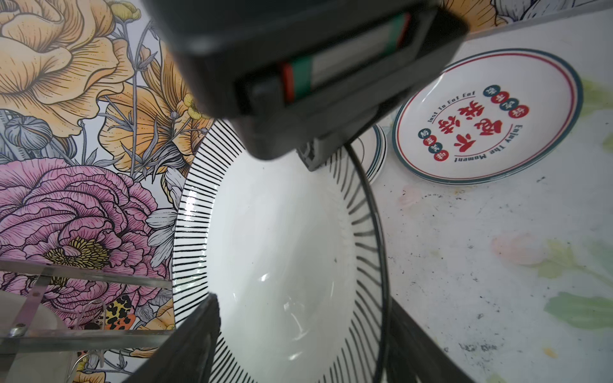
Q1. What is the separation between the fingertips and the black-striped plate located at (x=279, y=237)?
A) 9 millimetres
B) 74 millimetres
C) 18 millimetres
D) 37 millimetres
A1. B

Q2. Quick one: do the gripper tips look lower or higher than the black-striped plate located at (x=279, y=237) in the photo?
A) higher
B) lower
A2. B

